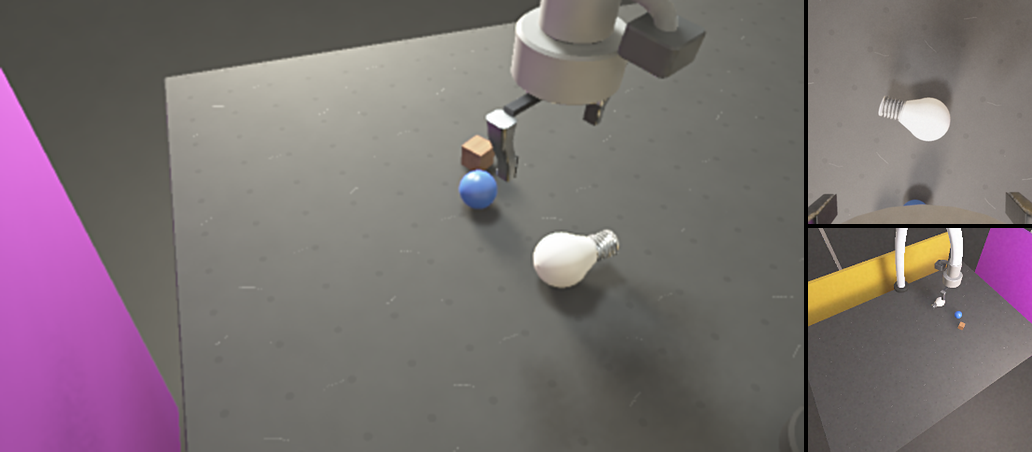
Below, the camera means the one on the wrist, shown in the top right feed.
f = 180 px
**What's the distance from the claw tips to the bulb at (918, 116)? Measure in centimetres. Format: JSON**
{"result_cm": 9.5}

